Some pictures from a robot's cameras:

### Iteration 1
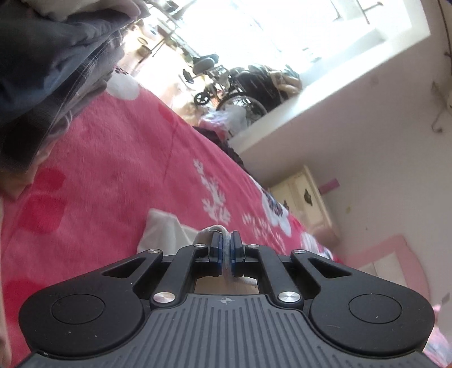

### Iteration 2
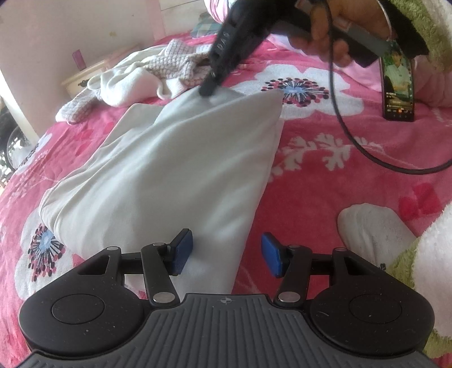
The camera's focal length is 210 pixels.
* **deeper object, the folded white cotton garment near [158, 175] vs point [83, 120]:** point [83, 120]
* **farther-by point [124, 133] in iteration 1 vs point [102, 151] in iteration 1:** 0.046 metres
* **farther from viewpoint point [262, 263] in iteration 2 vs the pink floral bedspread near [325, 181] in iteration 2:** the pink floral bedspread near [325, 181] in iteration 2
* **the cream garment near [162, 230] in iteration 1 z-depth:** 0.242 metres
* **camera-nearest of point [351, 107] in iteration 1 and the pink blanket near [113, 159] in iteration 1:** the pink blanket near [113, 159] in iteration 1
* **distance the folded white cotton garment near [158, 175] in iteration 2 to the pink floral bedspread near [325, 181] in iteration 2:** 0.175 metres
